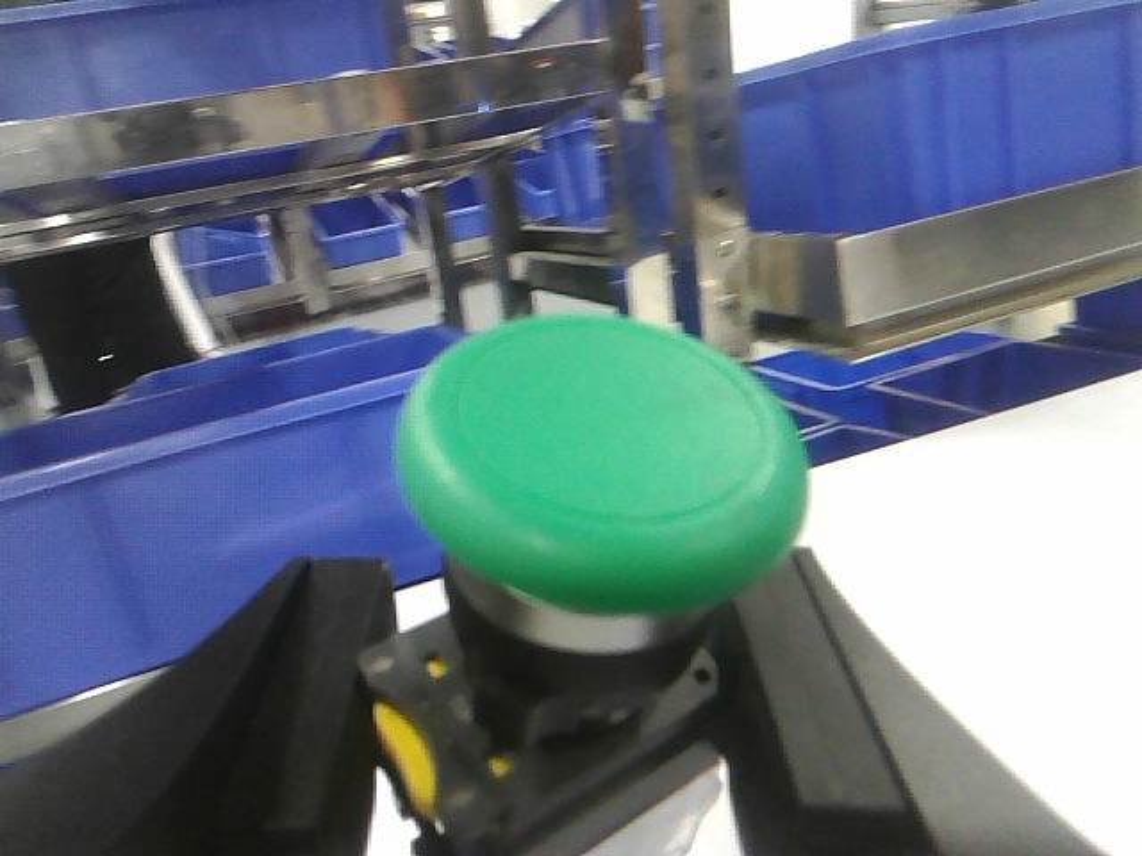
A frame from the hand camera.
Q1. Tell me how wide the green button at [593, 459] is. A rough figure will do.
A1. 4 cm

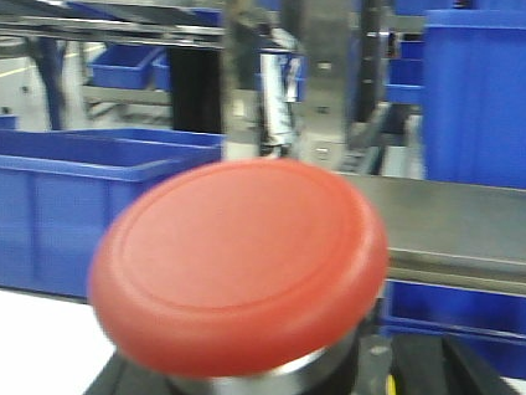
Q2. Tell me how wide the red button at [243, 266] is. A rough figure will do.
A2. 4 cm

